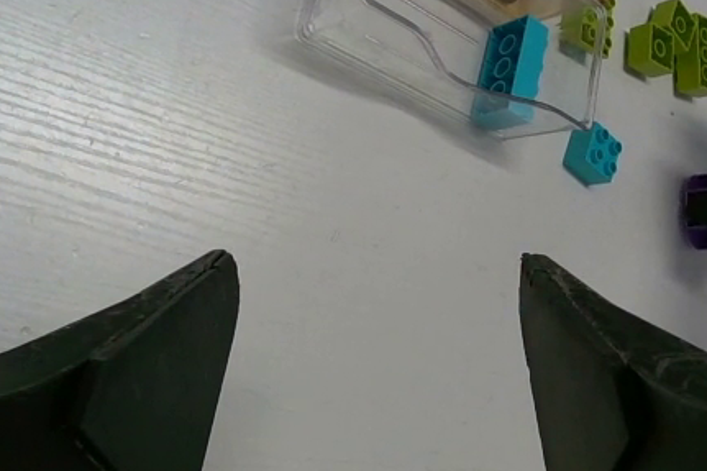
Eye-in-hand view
(1) In this wrist-cam shot, is the cyan lego @ x=592, y=155 on the left or the right side of the fingers?
Solution: Right, no doubt.
(2) With 10cm more along my pointing direction, would I still be short of the cyan lego @ x=592, y=155?
Solution: Yes
